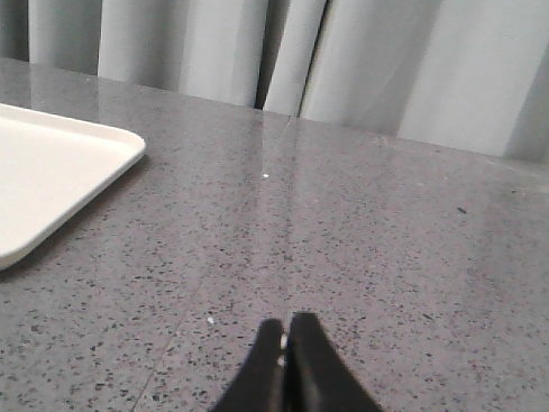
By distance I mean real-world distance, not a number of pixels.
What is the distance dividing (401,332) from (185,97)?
17.02 inches

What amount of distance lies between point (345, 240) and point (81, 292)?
0.563ft

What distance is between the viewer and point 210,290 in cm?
29.0

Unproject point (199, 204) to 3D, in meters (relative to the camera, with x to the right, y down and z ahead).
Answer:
(-0.052, -0.001, 0.381)

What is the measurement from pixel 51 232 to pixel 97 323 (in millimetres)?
77

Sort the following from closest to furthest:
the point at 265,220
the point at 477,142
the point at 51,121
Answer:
the point at 265,220
the point at 51,121
the point at 477,142

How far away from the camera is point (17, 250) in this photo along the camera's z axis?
0.275 meters

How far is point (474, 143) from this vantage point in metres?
0.640

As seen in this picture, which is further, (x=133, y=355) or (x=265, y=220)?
(x=265, y=220)

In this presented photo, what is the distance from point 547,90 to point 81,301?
0.549 m

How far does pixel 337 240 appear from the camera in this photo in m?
0.366

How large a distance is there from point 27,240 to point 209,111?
340 millimetres

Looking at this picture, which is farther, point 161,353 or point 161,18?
point 161,18

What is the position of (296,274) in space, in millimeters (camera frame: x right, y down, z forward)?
(13, 40, 319)

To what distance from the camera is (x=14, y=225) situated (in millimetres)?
316

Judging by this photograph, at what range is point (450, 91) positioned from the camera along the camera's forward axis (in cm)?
63.8

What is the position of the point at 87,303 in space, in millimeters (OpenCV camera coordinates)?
(-89, 46, 264)

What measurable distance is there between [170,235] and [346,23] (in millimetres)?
360

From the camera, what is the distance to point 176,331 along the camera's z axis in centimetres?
25.6

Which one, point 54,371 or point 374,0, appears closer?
point 54,371

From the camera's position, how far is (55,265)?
0.288 m

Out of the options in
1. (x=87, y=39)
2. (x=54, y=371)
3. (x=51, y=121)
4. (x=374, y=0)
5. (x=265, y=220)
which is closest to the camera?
(x=54, y=371)

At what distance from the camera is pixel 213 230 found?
1.150 ft
